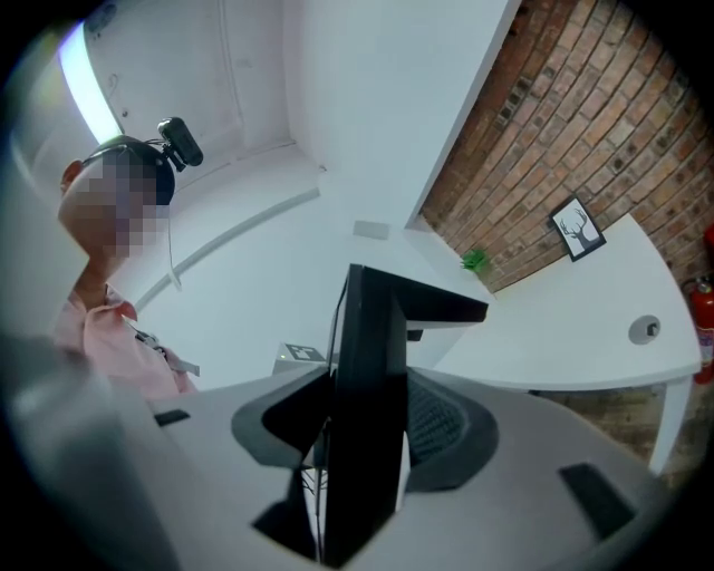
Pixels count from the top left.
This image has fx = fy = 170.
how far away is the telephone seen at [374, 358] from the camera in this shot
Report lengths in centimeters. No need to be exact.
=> 9 cm or so.
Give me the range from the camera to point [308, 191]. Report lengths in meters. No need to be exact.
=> Its depth is about 1.14 m.
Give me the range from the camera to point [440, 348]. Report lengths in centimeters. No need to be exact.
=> The camera is 75 cm from point [440, 348].
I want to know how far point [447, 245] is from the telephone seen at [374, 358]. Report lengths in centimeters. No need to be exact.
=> Close to 106 cm.
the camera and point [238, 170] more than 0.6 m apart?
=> yes
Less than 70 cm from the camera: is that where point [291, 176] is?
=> no
